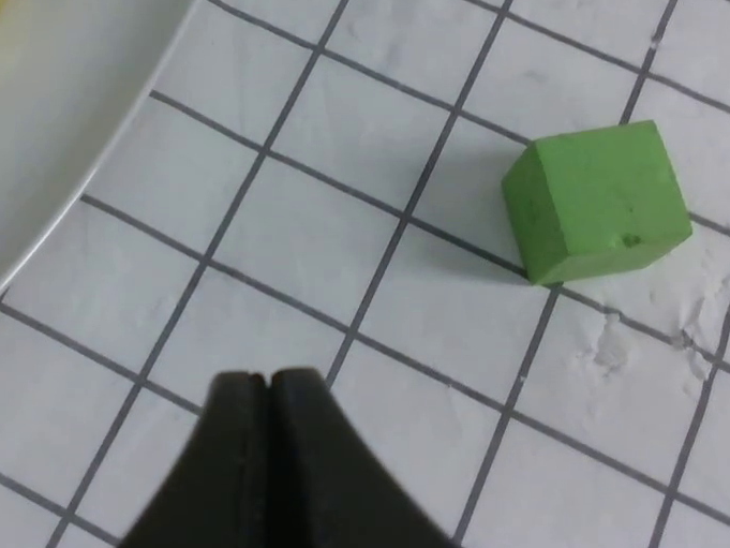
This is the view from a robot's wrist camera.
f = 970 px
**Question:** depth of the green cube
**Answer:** roughly 10.2 inches

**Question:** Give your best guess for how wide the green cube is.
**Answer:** roughly 1.8 inches

